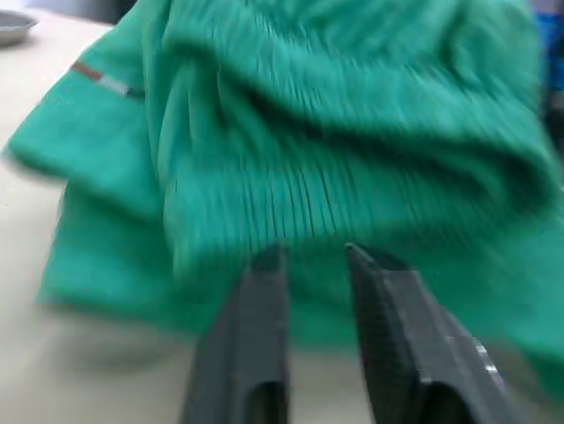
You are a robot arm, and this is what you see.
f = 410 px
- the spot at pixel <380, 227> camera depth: 11.4 cm
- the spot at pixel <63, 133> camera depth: 14.4 cm
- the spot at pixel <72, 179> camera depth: 13.5 cm
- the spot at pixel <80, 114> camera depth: 15.1 cm
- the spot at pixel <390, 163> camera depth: 11.9 cm
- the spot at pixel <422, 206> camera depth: 11.7 cm
